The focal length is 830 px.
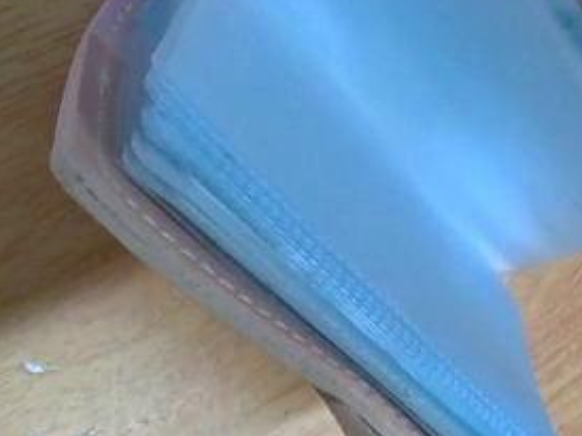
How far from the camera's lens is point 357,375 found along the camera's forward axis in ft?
0.361

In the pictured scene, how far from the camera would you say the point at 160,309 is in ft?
0.527

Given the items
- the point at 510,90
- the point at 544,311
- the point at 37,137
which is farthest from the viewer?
the point at 544,311

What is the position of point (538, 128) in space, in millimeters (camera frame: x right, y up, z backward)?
(55, 20, -181)

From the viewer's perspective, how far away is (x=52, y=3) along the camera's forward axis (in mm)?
149

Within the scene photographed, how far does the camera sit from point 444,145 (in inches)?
6.79

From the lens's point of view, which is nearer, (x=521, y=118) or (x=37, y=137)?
(x=37, y=137)

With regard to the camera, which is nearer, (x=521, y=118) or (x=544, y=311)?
(x=521, y=118)

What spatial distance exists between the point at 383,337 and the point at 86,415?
0.070 metres

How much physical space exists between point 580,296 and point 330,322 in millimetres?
127

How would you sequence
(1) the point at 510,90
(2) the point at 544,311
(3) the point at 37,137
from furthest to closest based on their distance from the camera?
(2) the point at 544,311, (1) the point at 510,90, (3) the point at 37,137

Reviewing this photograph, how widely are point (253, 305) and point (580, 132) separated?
0.115 m

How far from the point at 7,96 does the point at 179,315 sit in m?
0.049

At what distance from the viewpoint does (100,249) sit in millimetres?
155

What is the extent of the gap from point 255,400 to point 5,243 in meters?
0.057

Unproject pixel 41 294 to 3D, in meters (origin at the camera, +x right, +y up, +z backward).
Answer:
(-0.043, -0.014, -0.151)

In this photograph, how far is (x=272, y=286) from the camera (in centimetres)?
10.4

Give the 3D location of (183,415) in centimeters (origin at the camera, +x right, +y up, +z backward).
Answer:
(-2.1, -3.9, -16.4)

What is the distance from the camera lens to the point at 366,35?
0.164 m

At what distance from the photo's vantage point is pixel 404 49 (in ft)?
0.548

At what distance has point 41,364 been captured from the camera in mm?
151
